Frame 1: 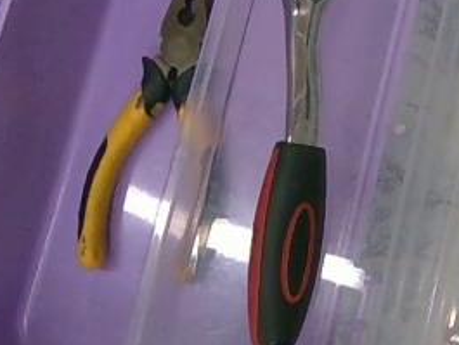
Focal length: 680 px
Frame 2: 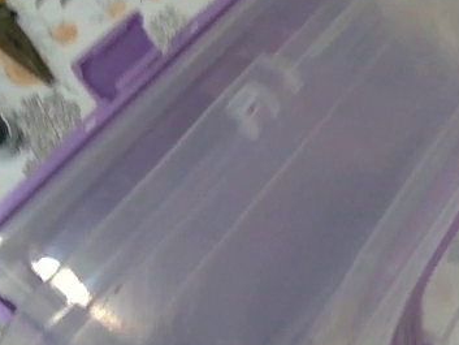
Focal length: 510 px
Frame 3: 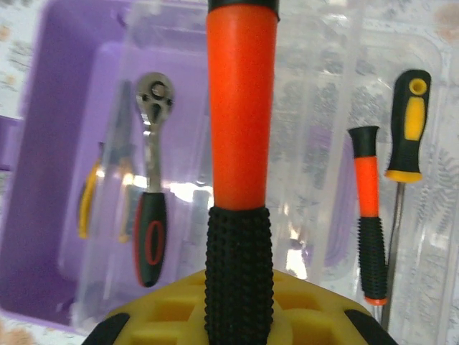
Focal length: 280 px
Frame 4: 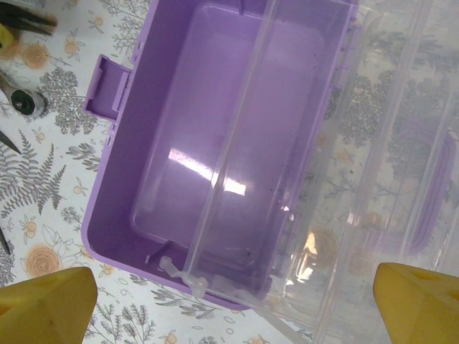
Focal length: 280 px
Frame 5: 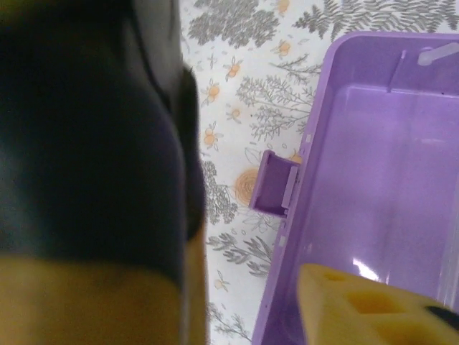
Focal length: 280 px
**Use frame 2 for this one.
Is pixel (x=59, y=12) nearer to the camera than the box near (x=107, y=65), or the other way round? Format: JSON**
{"answer": "box near (x=107, y=65)"}

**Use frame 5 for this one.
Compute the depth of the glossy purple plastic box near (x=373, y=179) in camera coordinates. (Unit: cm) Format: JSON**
{"answer_cm": 25.5}

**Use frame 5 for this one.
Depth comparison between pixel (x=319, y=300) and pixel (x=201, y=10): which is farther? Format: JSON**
{"answer": "pixel (x=201, y=10)"}

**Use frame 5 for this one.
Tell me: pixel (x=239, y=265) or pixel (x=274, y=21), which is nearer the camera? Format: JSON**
{"answer": "pixel (x=239, y=265)"}

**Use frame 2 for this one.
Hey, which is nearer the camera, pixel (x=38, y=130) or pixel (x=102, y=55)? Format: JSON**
{"answer": "pixel (x=102, y=55)"}

